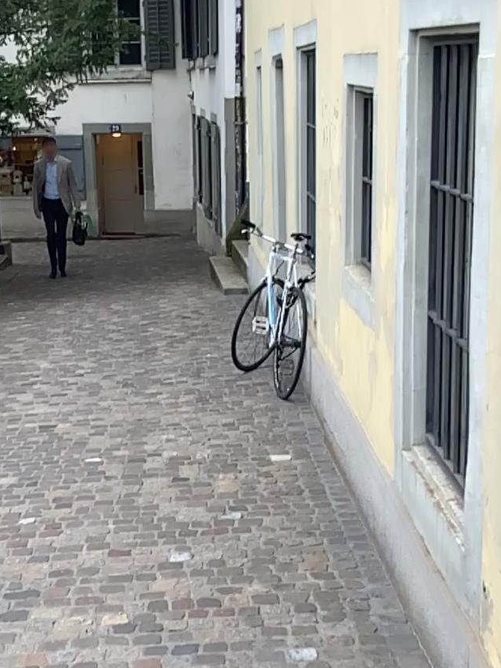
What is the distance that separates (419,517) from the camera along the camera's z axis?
160 inches

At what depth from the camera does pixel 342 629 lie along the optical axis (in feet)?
13.0

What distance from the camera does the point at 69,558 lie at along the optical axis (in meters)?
4.68

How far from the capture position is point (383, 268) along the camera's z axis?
4.45m

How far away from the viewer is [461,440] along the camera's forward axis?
3662mm
